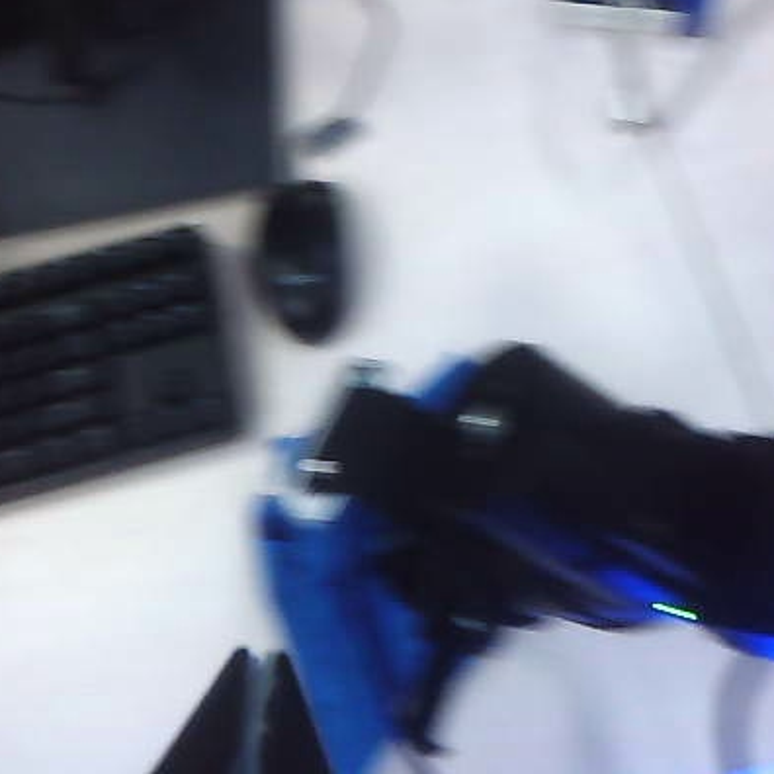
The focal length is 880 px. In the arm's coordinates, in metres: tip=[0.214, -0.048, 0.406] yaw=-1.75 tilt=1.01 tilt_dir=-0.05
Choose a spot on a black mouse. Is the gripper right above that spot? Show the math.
Black mouse: at (301, 257)
Going straight down, the gripper lands at: (478, 766)
Gap right in the image ≈ -0.086 m
Gap up in the image ≈ 0.264 m
Image right, in the arm's axes = (cos(yaw), sin(yaw)) = (cos(-1.75), sin(-1.75)) = (-0.178, -0.984)
Image up, in the arm's axes = (-sin(yaw), cos(yaw)) = (0.984, -0.178)
Move = gap right × image right + gap up × image up = -0.086 × (-0.178, -0.984) + 0.264 × (0.984, -0.178) = (0.275, 0.038) m
New position = tip + move = (0.214, -0.048) + (0.275, 0.038) = (0.489, -0.010) m
Distance to move = √(0.275² + 0.038²) = 0.278 m
Lined up (within 0.02 m)? 0.278 ≥ 0.02, so no
